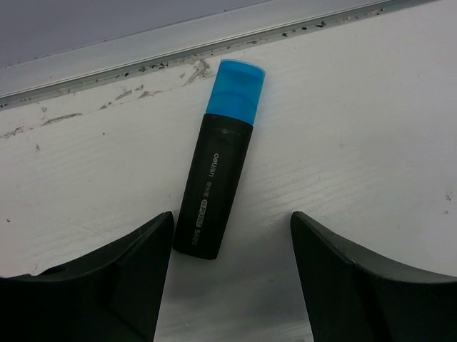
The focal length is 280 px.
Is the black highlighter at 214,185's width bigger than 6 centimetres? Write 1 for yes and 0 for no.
0

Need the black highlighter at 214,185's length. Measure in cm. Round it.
11 centimetres

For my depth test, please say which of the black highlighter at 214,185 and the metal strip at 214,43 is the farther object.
the metal strip

